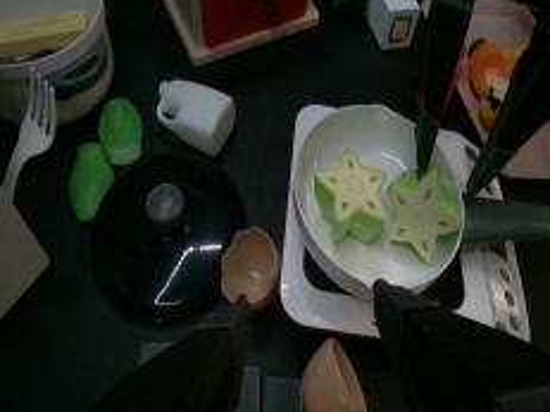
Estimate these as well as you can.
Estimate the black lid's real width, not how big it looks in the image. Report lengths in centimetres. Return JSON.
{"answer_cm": 9.1}

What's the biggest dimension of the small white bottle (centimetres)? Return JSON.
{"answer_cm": 6.2}

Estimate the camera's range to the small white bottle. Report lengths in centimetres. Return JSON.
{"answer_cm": 30.2}

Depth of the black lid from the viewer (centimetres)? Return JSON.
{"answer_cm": 26.7}

